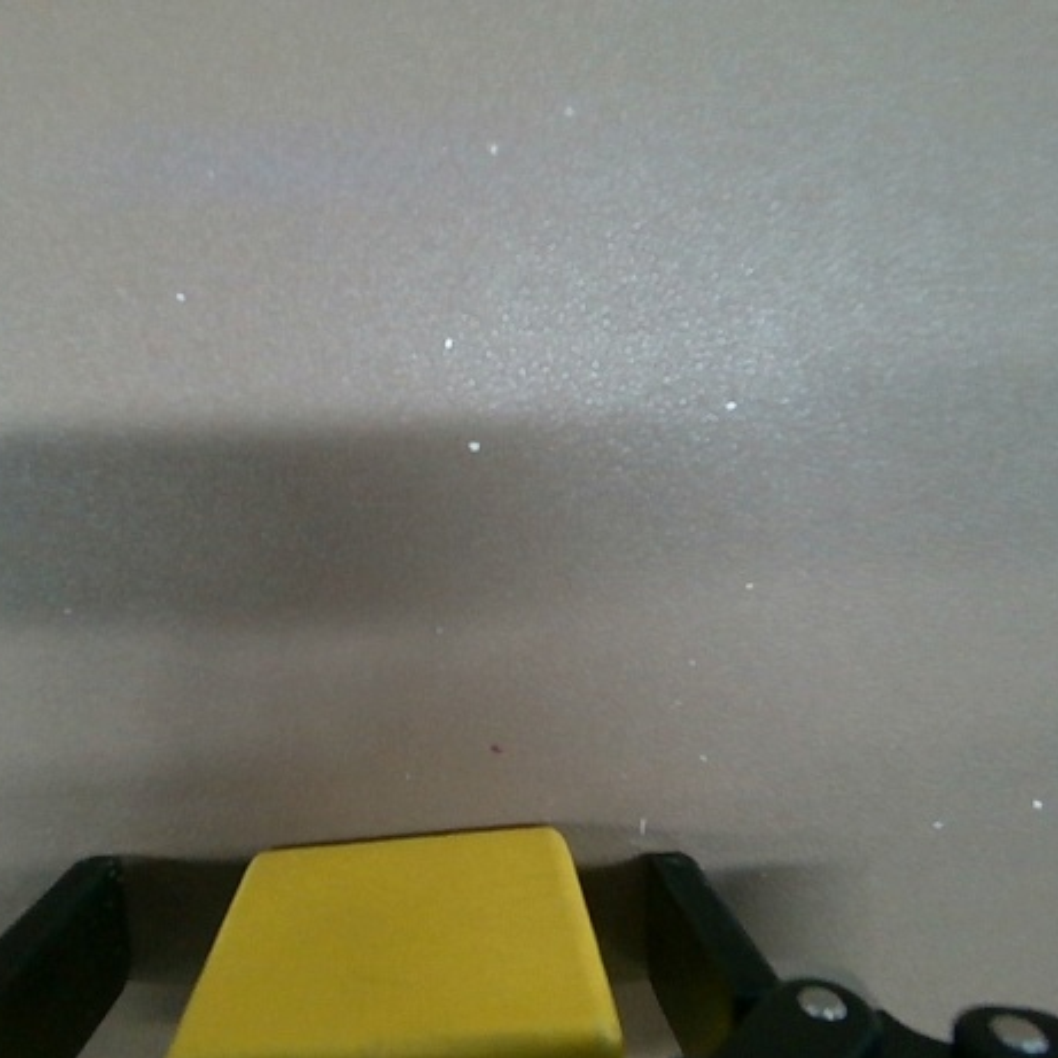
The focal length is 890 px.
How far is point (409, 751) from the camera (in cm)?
13.8
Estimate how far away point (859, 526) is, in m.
0.134
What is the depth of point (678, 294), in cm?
13.0
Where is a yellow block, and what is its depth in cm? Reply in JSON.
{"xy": [409, 969], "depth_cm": 10.9}
